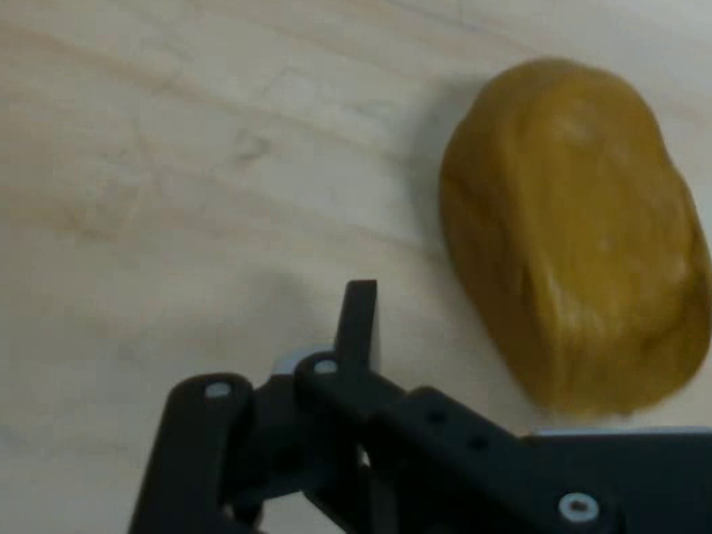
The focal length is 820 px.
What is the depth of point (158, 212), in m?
0.22
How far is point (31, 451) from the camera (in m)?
0.19
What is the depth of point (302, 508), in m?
0.21
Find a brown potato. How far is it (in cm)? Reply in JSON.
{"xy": [575, 253], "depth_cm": 19.2}
